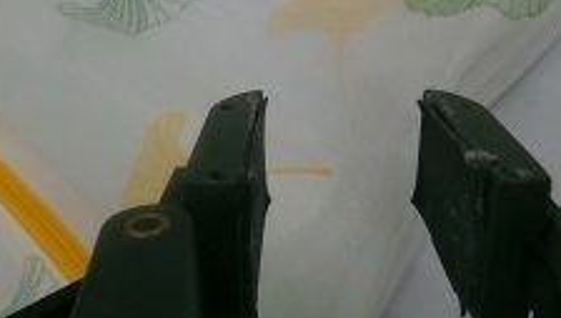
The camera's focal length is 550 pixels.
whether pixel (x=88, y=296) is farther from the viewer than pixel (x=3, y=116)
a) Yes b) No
b
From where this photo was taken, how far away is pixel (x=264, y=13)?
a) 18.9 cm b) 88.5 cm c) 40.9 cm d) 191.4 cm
a
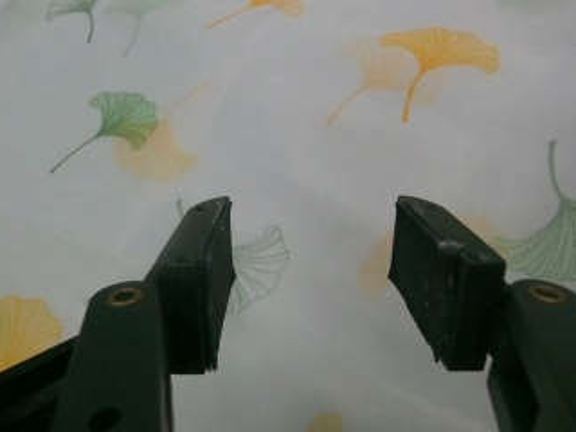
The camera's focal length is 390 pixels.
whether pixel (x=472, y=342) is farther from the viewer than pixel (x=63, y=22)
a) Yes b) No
b
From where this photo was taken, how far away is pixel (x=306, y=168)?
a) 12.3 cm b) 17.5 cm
b
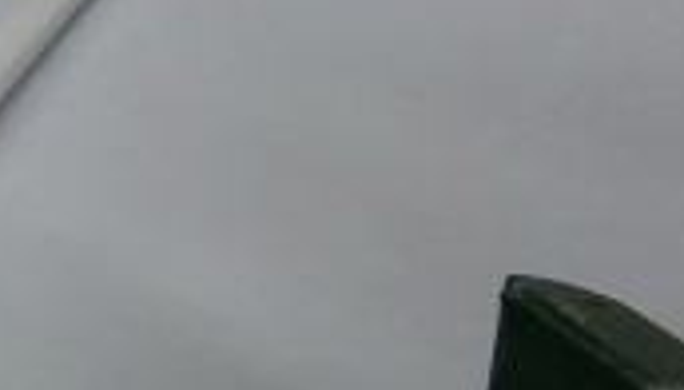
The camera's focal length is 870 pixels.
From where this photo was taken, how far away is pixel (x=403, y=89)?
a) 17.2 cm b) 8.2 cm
a
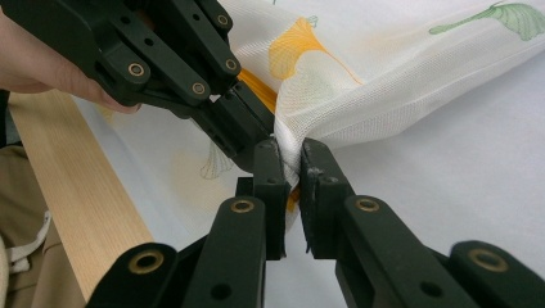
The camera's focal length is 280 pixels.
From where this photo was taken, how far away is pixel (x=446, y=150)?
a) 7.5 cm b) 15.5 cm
b
